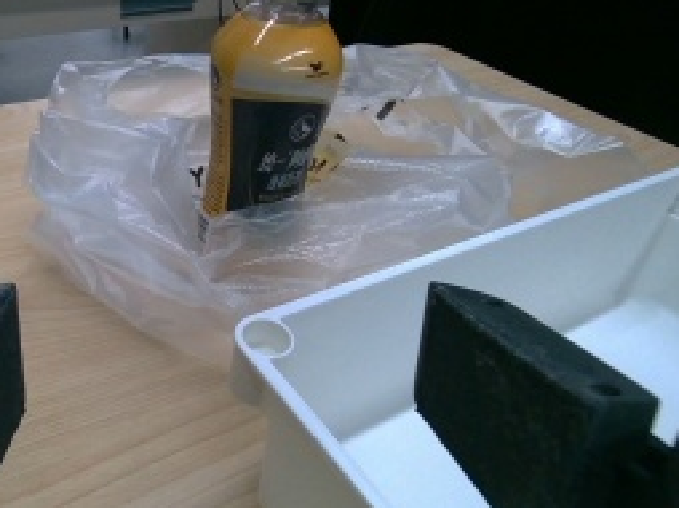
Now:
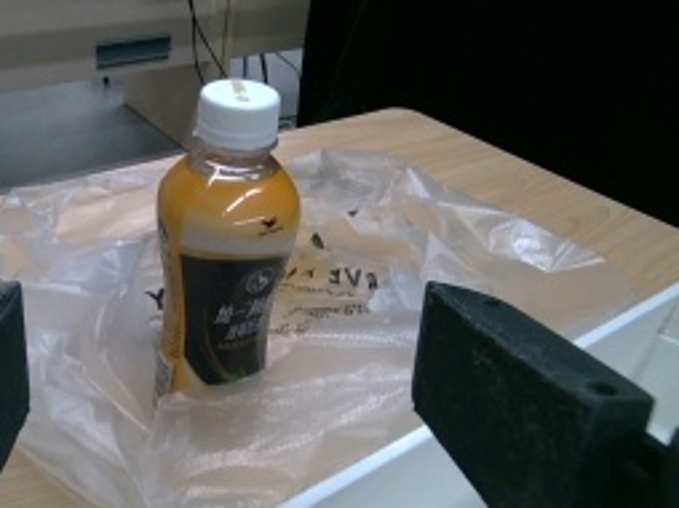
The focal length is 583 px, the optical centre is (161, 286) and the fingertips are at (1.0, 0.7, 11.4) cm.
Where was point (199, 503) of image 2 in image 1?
[248, 287]
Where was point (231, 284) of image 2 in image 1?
[275, 132]
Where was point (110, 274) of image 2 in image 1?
[161, 130]
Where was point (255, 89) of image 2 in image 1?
out of view
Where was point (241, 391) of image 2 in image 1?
[286, 207]
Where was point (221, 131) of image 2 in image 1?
out of view
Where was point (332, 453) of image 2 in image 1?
[370, 254]
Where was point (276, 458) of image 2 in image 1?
[318, 253]
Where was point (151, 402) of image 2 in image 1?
[197, 235]
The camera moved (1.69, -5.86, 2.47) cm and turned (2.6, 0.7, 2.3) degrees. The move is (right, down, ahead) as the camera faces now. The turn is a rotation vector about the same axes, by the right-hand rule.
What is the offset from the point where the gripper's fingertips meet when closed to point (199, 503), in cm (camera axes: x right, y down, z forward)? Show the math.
Same point in image 1: (248, 287)
Lens distortion: small
Corrected for the turn = (248, 287) rotated by (-2.6, -0.7, -2.3) degrees = (241, 310)
Disparity in y = 310 − 503 = -193 px
Pixels from centre = 310 − 286 = 24 px
Depth = (focal length × move down − pixels from centre × move ahead) ÷ disparity = (583 × (-5.86) − 24 × 2.47) ÷ (-193) = (-3416.38 − 59.28) ÷ (-193) = -3475.66 ÷ (-193) = 18.0 cm
Right of the camera = (x − centre x) × depth ÷ focal length = (199 − 161) × 18.0 ÷ 583 = 1.2 cm
Down from the camera = (y − centre y) × depth ÷ focal length = (503 − 286) × 18.0 ÷ 583 = 6.7 cm
Offset = (right, down, depth) − fingertips = (1.2, 6.7, 18.0) − (1.0, 0.7, 11.4) = (0.2, 6.0, 6.6) cm
Would the fingertips close on that exact spot? no
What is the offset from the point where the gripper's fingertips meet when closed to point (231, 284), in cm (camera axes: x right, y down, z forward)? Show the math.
Same point in image 1: (275, 132)
Lens distortion: small
Corrected for the turn = (275, 132) rotated by (-2.6, -0.7, -2.3) degrees = (261, 156)
Disparity in y = 156 − 284 = -128 px
Pixels from centre = 156 − 286 = -130 px
Depth = (focal length × move down − pixels from centre × move ahead) ÷ disparity = (583 × (-5.86) − (-130) × 2.47) ÷ (-128) = (-3416.38 − (-321.1)) ÷ (-128) = -3095.28 ÷ (-128) = 24.2 cm
Right of the camera = (x − centre x) × depth ÷ focal length = (231 − 161) × 24.2 ÷ 583 = 2.9 cm
Down from the camera = (y − centre y) × depth ÷ focal length = (284 − 286) × 24.2 ÷ 583 = -0.1 cm
Offset = (right, down, depth) − fingertips = (2.9, -0.1, 24.2) − (1.0, 0.7, 11.4) = (1.9, -0.8, 12.8) cm
Would the fingertips close on that exact spot? no
